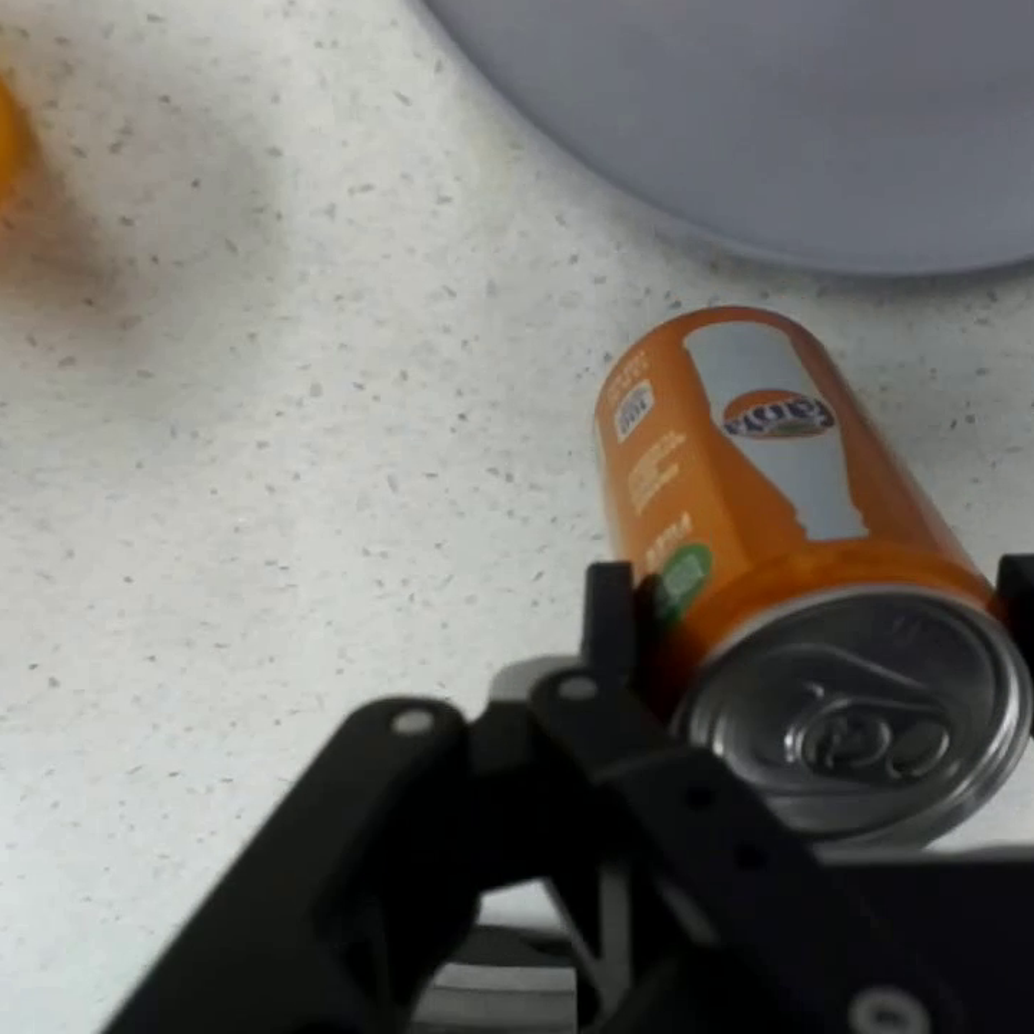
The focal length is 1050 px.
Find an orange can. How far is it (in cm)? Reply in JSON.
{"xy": [837, 669], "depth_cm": 14.7}
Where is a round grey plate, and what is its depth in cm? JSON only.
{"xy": [901, 138], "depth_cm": 24.0}
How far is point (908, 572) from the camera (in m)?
0.143
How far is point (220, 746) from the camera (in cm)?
30.5
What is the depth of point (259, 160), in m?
0.225
